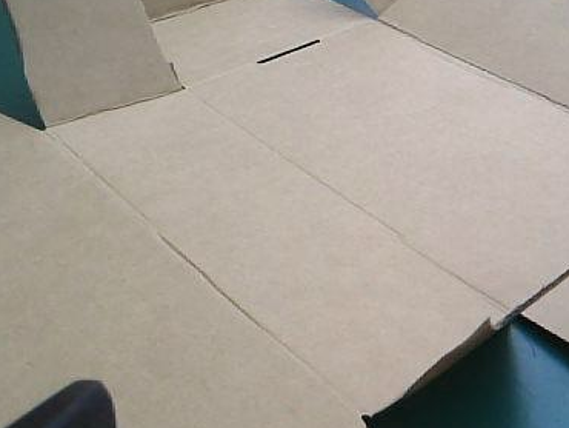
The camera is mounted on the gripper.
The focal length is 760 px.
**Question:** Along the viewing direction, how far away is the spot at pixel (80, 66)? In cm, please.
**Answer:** Maybe 48.9 centimeters.

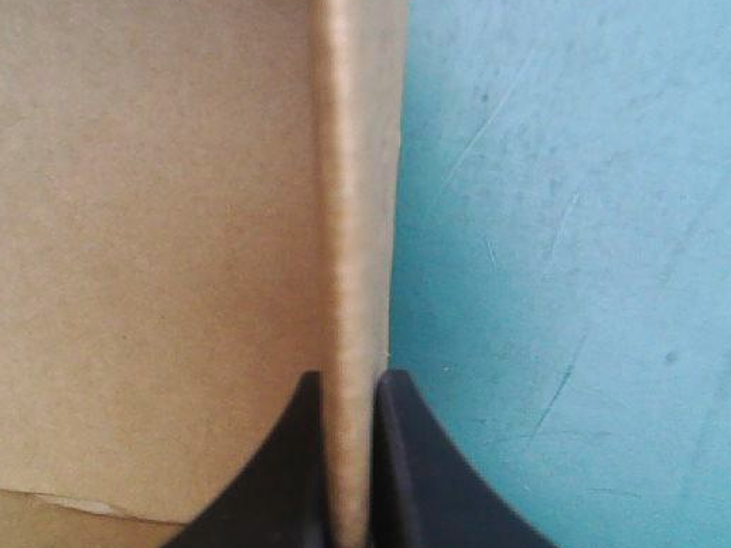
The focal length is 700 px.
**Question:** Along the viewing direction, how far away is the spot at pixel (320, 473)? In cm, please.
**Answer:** Maybe 8.8 centimeters.

